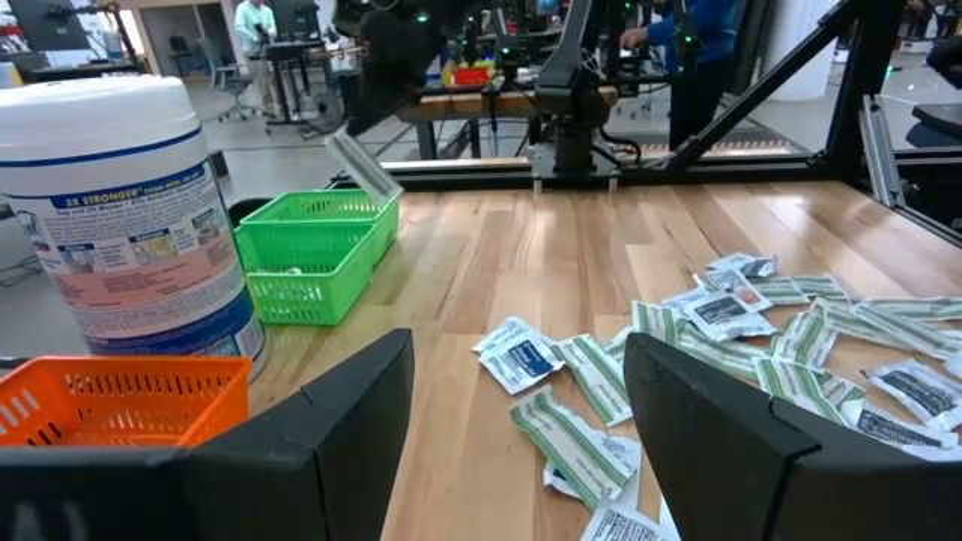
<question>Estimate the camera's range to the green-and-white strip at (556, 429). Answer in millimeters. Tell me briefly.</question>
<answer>Somewhere near 305 mm.</answer>
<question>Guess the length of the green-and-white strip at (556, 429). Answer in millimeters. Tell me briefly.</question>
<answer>I'd guess 86 mm.</answer>
